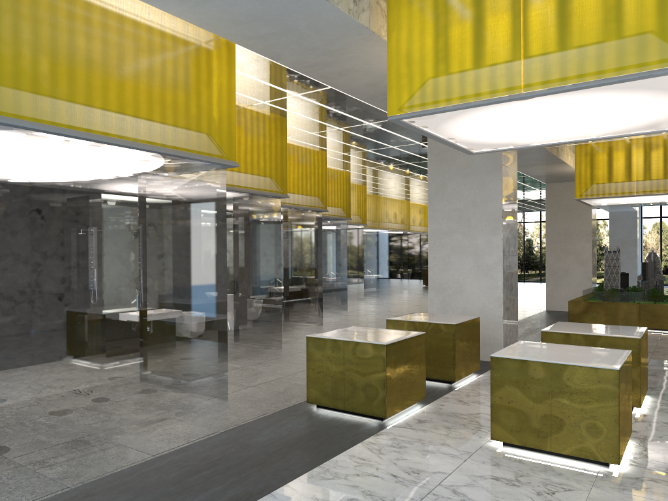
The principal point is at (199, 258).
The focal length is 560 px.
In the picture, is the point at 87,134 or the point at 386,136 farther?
the point at 386,136

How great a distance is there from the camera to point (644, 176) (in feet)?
55.1

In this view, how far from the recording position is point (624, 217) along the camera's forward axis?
3966 centimetres

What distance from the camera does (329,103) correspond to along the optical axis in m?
12.9

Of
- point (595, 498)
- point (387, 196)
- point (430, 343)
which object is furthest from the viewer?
point (387, 196)

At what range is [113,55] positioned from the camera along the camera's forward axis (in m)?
7.25

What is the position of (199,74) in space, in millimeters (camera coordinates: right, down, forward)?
(19, -2811, 8492)

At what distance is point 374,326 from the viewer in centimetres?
1853

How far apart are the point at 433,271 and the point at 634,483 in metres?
7.80

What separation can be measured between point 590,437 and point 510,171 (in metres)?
8.16

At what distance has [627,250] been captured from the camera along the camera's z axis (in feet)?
130

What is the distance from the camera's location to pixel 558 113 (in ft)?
22.8

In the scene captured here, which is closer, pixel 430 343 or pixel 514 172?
pixel 430 343

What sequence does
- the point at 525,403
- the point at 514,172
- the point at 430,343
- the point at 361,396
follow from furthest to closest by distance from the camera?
the point at 514,172, the point at 430,343, the point at 361,396, the point at 525,403

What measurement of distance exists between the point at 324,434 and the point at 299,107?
8277mm

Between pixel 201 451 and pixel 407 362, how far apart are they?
3555 millimetres

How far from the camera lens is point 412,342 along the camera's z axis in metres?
8.53

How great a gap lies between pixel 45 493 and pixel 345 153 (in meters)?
16.5

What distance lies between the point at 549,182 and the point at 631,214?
2261 cm

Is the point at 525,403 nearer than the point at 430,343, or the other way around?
the point at 525,403

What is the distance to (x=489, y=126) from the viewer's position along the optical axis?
7.60 meters

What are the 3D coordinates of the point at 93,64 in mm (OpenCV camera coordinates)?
(-1314, -2442, 7006)

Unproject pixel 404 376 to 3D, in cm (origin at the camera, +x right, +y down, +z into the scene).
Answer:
(307, 175, 830)
